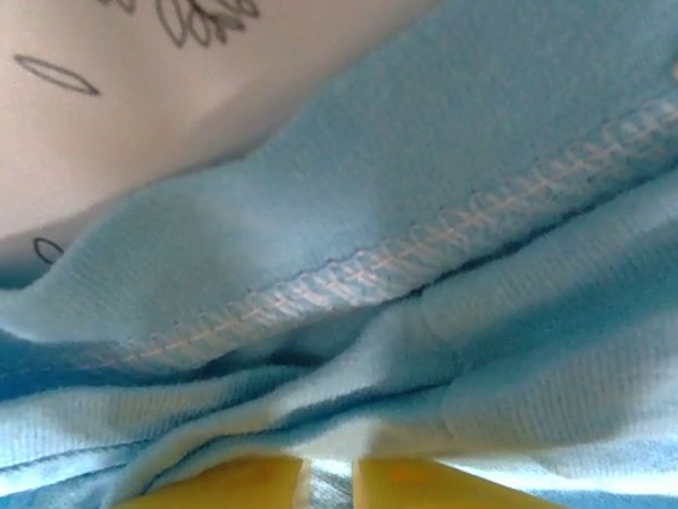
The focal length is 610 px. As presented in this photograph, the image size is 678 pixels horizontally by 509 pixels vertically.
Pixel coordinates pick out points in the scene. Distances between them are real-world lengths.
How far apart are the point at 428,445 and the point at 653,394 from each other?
2.6cm

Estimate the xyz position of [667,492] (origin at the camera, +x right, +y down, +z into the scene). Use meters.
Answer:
(0.052, 0.038, 0.097)

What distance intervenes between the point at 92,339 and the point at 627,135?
0.055 meters

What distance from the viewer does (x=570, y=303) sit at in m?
0.063

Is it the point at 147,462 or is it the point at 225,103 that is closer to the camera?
the point at 225,103

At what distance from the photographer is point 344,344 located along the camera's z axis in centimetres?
6.9

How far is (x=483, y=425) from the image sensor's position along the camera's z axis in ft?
0.232

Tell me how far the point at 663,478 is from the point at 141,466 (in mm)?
74

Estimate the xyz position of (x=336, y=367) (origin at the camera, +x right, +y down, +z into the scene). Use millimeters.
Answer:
(0, 13, 69)

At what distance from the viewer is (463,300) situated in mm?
63

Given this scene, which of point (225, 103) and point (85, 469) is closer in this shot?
point (225, 103)

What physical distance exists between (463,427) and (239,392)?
0.027m

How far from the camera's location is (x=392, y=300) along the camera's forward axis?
0.065 meters

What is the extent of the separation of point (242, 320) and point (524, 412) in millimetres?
33

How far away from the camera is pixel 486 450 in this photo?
0.243 ft

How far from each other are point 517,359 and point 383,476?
23 mm

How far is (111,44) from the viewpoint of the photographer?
4.2 centimetres

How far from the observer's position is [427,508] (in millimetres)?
70

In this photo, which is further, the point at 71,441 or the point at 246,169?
the point at 71,441

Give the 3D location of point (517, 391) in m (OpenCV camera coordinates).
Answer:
(0.019, 0.015, 0.067)

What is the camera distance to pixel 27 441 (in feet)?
0.225
